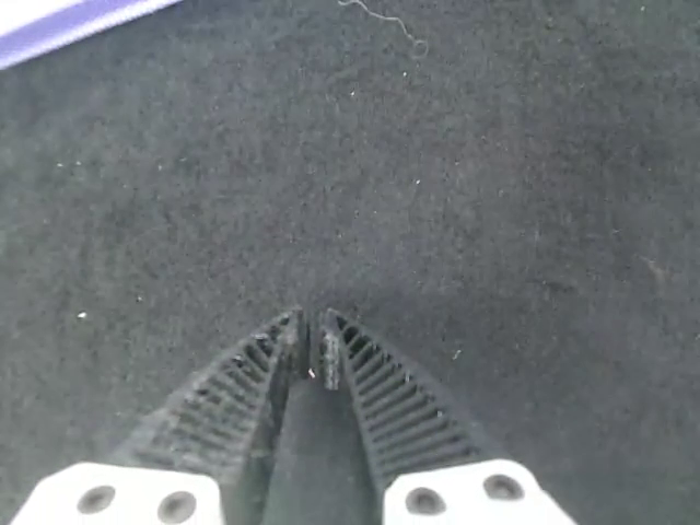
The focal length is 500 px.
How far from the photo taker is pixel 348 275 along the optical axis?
0.456ft

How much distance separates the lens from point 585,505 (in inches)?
5.64

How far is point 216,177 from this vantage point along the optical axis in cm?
13.8

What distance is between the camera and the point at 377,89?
0.15 meters

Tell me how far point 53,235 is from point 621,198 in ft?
0.54

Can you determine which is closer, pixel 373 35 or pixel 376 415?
pixel 376 415

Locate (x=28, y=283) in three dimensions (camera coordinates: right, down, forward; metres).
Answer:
(-0.084, 0.007, 0.134)

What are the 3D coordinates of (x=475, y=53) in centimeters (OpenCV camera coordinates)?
(4.0, -6.1, 15.0)

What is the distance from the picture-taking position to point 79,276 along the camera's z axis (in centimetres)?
13.3

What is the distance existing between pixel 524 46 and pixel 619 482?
0.434 ft

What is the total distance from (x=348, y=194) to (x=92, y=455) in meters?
0.10

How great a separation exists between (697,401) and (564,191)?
73mm

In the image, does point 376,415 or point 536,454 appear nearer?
point 376,415

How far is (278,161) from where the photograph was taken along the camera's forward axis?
14.0 centimetres

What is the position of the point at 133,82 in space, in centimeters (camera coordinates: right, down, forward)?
(-5.9, -4.9, 14.0)

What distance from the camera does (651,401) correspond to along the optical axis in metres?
0.15

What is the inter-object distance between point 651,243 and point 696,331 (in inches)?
1.16

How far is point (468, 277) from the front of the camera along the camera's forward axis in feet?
0.47

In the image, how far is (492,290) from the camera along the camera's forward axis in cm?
14.3

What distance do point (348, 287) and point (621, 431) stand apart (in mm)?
91

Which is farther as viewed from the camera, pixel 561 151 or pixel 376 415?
pixel 561 151
